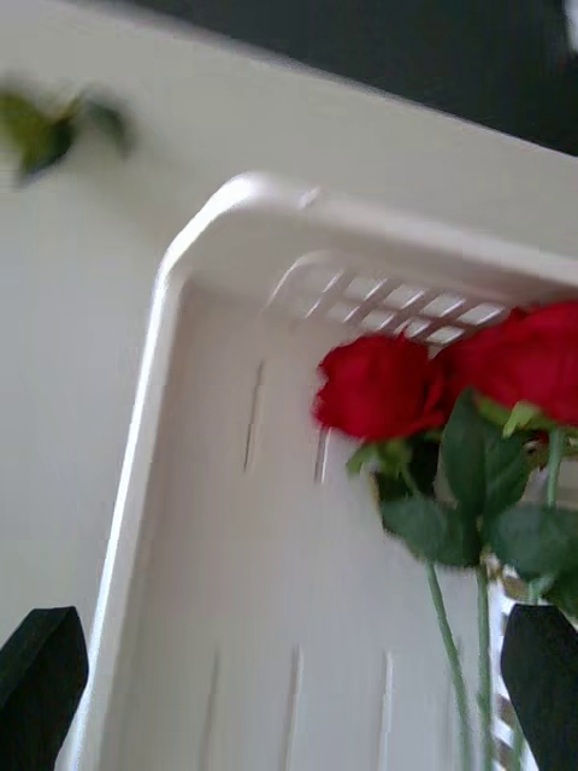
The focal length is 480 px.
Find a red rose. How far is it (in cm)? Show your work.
Pixel: (370, 387)
Edge pixels: (322, 387), (442, 387)
Span in the image = 442 - 322 = 120 px
True span ≈ 7.2 cm
Depth = focal length × true span / span in the image = 480 × 7.2 / 120 = 28.8 cm
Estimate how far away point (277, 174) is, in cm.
35.0
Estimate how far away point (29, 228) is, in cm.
30.4
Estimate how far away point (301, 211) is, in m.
0.218
